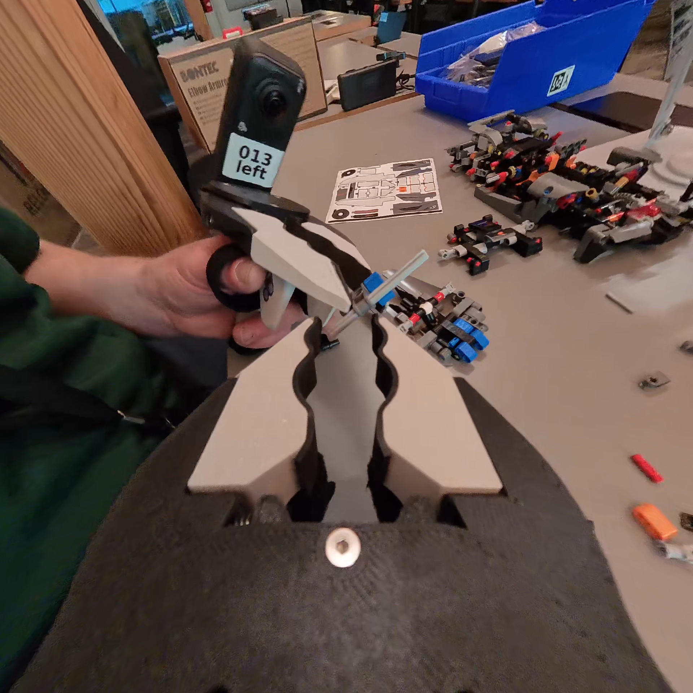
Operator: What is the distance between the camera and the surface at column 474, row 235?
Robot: 30.7 centimetres.
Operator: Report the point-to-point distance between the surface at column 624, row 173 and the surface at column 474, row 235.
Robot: 14.9 centimetres.
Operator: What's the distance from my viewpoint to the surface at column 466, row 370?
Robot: 22.6 centimetres.
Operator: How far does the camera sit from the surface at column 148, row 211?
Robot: 59.0 centimetres.
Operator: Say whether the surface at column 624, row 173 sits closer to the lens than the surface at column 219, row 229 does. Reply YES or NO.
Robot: NO.
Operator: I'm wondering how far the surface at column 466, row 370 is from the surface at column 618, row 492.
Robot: 10.7 centimetres.
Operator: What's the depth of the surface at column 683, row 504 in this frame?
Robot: 15.6 centimetres.
